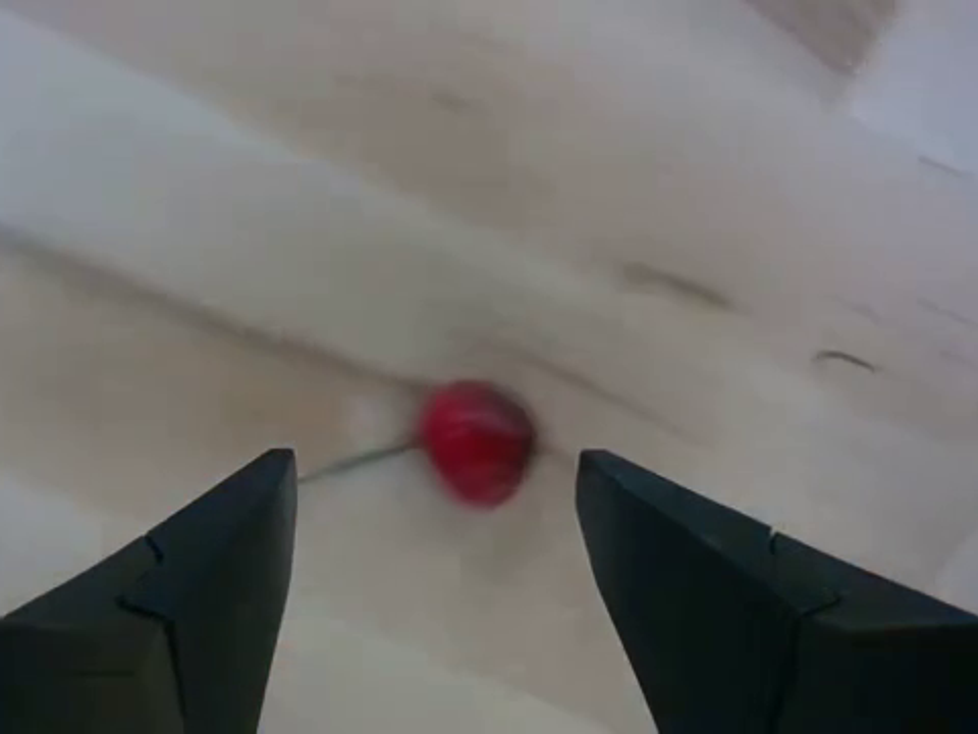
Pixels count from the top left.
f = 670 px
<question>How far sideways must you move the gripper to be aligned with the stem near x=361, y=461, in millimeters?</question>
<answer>Something like 17 millimeters left.</answer>
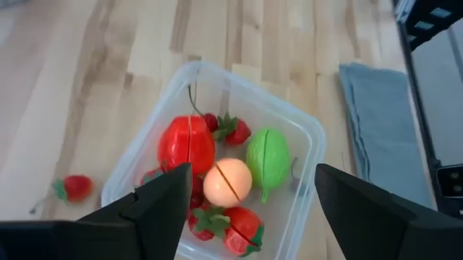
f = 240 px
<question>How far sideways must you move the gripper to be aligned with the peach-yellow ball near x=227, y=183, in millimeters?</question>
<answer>Something like 16 millimeters left.</answer>
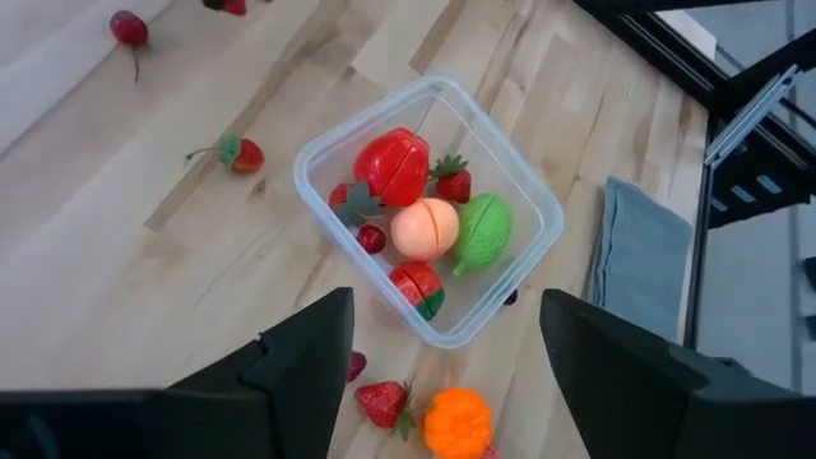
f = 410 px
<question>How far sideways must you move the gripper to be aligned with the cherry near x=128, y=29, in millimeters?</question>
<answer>Something like 222 millimeters left.</answer>
